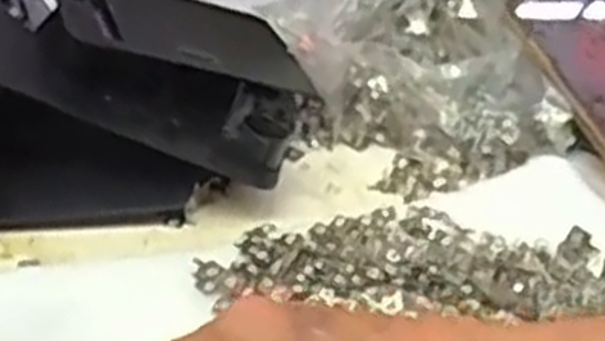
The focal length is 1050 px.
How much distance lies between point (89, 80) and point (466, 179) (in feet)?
0.608

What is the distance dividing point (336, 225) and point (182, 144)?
0.076 meters

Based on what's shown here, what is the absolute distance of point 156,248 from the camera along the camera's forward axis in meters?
0.448

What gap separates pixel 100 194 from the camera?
465mm

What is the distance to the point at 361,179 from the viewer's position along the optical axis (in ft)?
1.652

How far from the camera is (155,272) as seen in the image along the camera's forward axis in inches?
16.96

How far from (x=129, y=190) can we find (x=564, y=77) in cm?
22.8

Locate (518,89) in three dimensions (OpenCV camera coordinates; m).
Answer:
(0.109, -0.041, 0.548)

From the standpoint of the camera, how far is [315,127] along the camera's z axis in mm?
533

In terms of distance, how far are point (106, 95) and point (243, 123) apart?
2.58 inches

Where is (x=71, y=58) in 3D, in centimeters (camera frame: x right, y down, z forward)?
(-10.9, -5.3, 49.0)

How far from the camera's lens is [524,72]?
0.552 meters

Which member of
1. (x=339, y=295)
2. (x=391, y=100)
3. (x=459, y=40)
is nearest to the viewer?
(x=339, y=295)

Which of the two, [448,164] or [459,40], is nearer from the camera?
[448,164]

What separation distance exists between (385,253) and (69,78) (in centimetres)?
16.3

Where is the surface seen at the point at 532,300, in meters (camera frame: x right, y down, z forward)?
(0.091, 0.052, 0.434)

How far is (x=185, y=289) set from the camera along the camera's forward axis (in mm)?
421

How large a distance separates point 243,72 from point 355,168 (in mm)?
71

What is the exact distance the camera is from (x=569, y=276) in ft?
1.459

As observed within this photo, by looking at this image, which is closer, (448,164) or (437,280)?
(437,280)

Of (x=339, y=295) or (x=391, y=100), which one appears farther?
(x=391, y=100)

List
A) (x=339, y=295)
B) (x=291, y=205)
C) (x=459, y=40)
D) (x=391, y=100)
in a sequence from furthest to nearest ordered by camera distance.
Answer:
(x=459, y=40) > (x=391, y=100) > (x=291, y=205) > (x=339, y=295)

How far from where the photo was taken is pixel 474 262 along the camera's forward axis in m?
0.447
